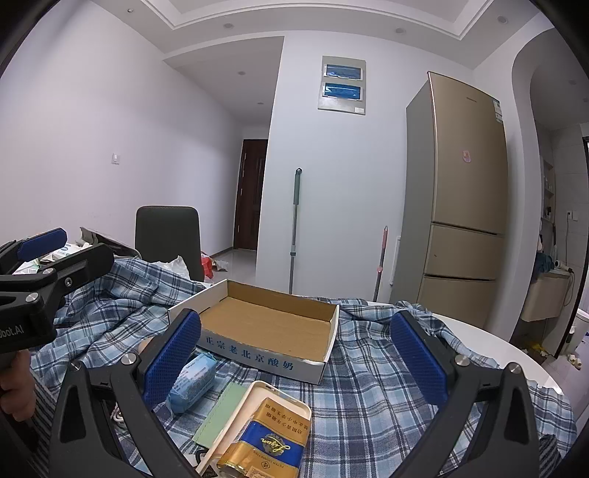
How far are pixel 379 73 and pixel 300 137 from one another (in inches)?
32.09

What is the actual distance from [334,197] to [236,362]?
4.173 feet

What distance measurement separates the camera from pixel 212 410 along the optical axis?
0.546ft

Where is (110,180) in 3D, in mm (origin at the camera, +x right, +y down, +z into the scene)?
(-1480, -531, 1334)

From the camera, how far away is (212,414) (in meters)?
0.163

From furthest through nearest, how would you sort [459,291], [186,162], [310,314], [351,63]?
[186,162] > [351,63] > [459,291] > [310,314]

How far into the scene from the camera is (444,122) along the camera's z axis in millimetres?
788

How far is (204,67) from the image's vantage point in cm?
174.1

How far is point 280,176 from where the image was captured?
1.431m

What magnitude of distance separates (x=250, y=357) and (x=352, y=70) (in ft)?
5.855

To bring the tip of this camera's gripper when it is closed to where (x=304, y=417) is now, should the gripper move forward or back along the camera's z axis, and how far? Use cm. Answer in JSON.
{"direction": "forward", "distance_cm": 5.3}

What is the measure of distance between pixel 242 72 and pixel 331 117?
1.502 m

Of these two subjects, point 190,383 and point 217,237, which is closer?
point 190,383

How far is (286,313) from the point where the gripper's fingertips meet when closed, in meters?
0.313

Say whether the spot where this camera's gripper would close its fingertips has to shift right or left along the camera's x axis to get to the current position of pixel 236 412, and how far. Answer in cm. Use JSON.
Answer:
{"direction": "left", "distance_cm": 5.0}

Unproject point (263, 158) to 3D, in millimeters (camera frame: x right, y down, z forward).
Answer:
(-555, -1637, 3996)

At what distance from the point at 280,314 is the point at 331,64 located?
1702 millimetres

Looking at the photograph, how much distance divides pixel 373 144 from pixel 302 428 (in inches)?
59.74

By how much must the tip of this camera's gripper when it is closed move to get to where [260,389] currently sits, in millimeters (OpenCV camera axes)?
(-35, 112, 69)

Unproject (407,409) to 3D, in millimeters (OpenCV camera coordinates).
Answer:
(135, 194, 189)

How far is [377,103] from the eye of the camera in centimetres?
125.9

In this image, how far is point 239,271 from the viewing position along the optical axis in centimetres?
306.6

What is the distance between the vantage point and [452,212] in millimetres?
855

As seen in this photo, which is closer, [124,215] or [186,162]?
[124,215]

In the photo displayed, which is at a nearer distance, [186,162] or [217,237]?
[186,162]

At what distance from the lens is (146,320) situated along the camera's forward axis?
0.310 metres

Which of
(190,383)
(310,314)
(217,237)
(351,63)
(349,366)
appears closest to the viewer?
(190,383)
